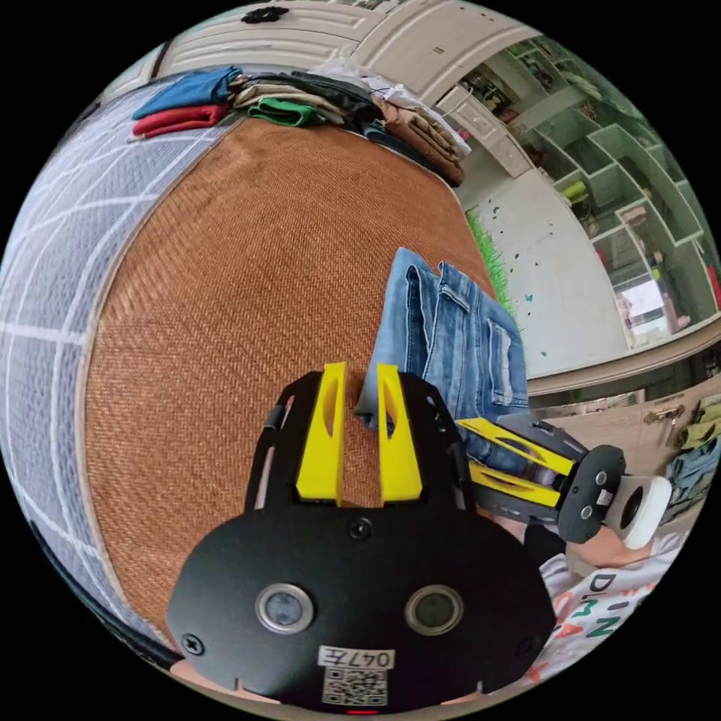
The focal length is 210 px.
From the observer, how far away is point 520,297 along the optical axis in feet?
4.231

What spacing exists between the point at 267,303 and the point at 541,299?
5.613 feet

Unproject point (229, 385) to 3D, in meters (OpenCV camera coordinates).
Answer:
(-0.127, 0.018, 0.178)

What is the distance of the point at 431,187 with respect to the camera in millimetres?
522

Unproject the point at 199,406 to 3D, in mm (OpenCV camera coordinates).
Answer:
(-150, 37, 158)

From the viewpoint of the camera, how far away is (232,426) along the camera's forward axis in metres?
0.170

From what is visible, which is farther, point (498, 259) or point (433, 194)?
point (498, 259)

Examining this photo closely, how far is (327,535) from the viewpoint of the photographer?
0.045 m

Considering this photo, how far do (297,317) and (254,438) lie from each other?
0.453 ft

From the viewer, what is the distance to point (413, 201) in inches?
17.26

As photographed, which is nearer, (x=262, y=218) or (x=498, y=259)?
(x=262, y=218)

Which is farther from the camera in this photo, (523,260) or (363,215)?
(523,260)

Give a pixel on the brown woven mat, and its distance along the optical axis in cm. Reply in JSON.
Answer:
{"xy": [248, 300], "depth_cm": 20.6}

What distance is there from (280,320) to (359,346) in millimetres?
100

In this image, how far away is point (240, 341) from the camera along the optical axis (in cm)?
19.3

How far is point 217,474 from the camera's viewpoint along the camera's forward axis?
15.1 cm

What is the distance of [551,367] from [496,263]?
949mm

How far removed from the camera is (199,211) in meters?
0.185
